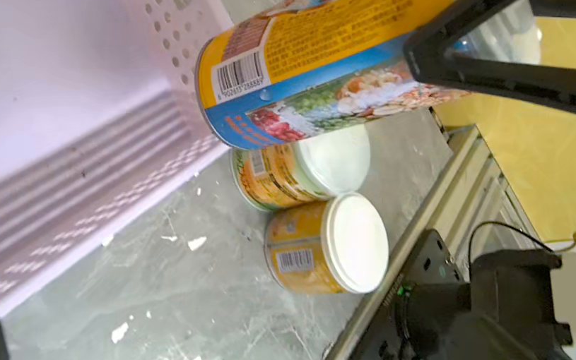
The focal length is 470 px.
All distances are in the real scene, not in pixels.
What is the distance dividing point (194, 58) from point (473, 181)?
1.478 feet

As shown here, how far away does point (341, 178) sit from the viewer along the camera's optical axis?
0.365 metres

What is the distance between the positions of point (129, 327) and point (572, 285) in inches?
12.06

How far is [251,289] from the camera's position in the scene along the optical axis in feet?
1.292

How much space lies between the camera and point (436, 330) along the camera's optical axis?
465 mm

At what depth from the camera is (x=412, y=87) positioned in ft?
0.613

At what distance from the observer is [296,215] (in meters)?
0.393

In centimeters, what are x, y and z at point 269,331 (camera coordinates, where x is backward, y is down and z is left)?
(-39.8, 10.5, 1.7)

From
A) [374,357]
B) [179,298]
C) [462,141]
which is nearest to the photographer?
[179,298]

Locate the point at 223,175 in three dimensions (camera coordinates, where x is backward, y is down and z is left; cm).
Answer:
(-39.6, -0.5, 5.4)

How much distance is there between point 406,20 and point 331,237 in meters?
0.213

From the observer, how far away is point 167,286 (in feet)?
1.126

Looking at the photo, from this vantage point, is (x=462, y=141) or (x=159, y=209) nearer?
(x=159, y=209)

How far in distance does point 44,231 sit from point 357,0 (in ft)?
0.749

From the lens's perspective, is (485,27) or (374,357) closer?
(485,27)

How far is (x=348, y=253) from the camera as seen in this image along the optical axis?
36.9 centimetres

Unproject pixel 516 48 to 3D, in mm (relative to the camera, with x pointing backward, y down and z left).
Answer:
(-167, -43, -76)

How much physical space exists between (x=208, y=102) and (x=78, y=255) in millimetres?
93

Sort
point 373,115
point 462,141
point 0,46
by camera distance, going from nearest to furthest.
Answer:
point 373,115, point 0,46, point 462,141

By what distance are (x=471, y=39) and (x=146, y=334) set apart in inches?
10.39

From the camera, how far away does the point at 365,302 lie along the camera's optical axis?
48.0 cm

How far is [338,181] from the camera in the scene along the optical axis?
36.3 cm

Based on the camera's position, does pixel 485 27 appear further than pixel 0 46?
No
